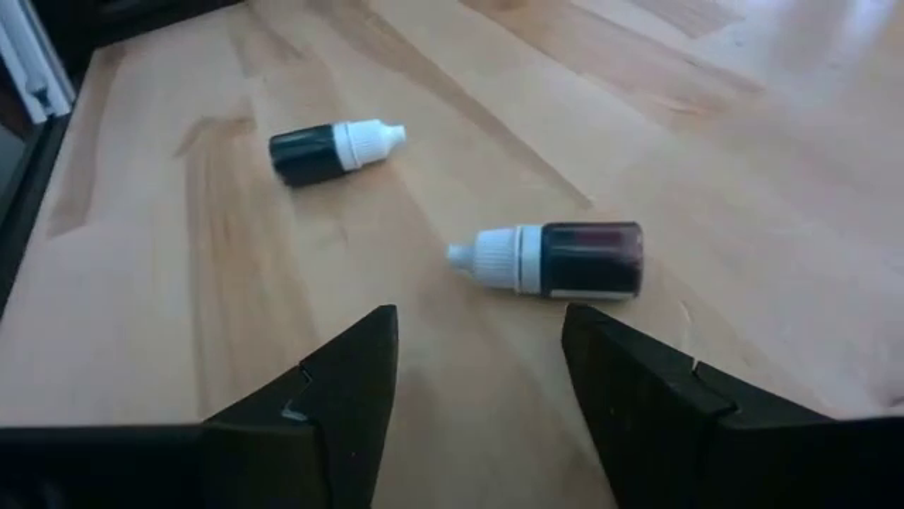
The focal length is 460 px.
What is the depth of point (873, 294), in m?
0.10
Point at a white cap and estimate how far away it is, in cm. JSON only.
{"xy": [365, 139], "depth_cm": 15.1}
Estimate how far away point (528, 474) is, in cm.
8.6
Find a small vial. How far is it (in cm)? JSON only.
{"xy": [557, 260], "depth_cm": 10.0}
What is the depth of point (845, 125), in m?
0.14
